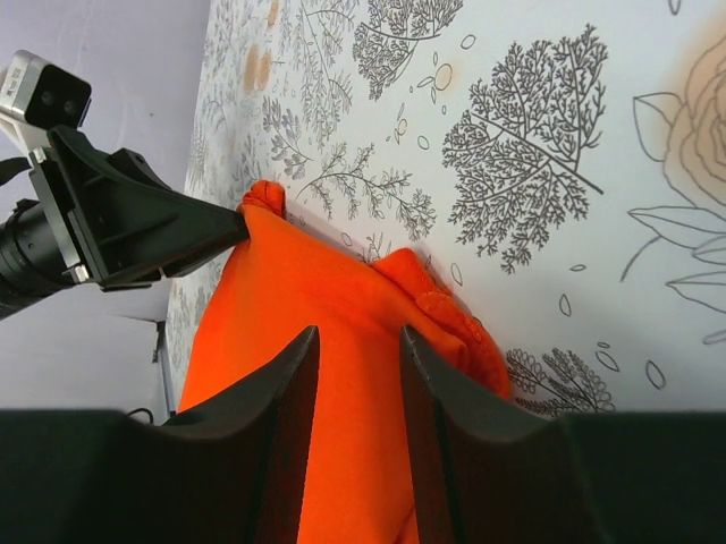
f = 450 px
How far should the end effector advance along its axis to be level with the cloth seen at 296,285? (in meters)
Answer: About 0.051 m
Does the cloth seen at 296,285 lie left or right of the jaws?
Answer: Left
